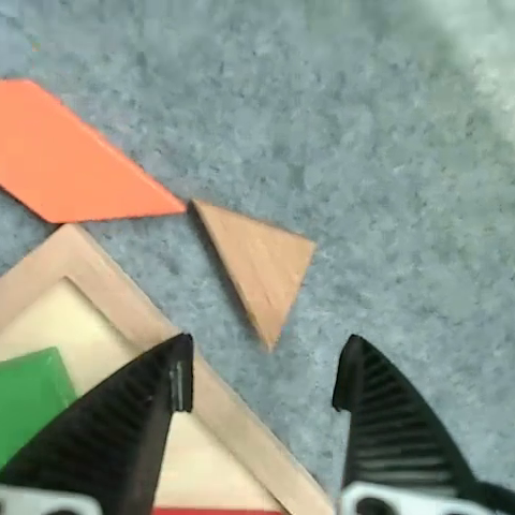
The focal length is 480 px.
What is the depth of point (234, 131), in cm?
13.1
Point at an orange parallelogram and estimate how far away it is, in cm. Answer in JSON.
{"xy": [31, 145], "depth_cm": 11.9}
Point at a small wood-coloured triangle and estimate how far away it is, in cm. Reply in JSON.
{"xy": [261, 263], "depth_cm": 13.3}
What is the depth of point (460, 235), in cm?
14.4
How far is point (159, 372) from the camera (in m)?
0.107
